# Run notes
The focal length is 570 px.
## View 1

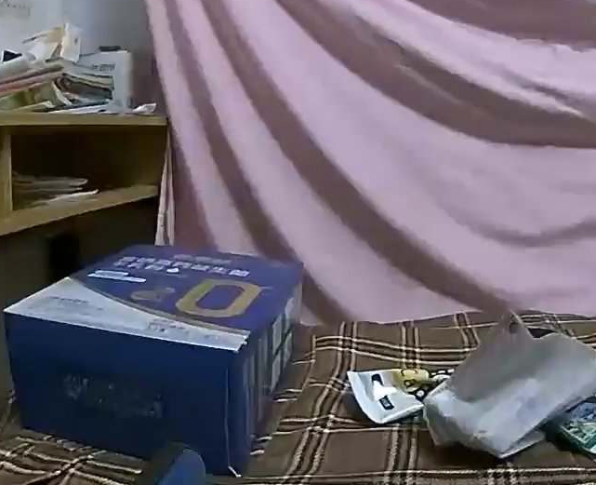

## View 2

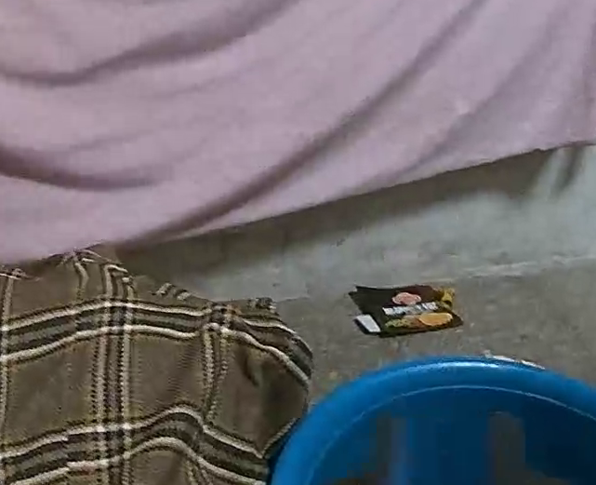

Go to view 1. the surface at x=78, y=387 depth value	11.5 inches.
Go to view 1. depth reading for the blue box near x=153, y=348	11.0 inches.
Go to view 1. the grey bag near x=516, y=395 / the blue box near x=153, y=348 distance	7.3 inches.
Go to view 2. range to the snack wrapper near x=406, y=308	46.7 inches.
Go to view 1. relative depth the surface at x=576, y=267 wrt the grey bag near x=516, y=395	28.6 inches.
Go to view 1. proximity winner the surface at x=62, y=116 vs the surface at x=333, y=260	The surface at x=62, y=116.
